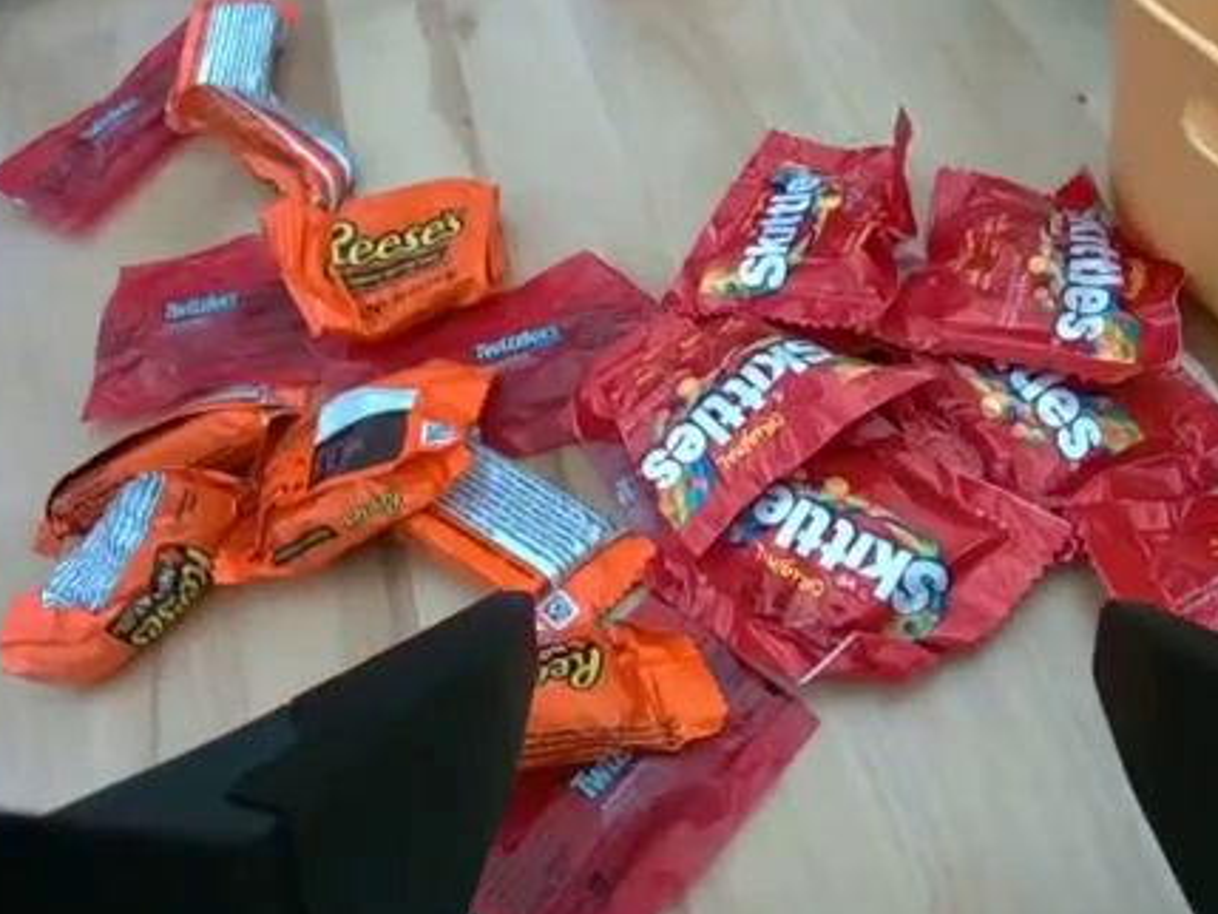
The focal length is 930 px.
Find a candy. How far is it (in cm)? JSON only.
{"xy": [790, 262], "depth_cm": 25.6}
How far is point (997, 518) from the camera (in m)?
0.22
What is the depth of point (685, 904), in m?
0.20
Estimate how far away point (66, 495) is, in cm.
24.8
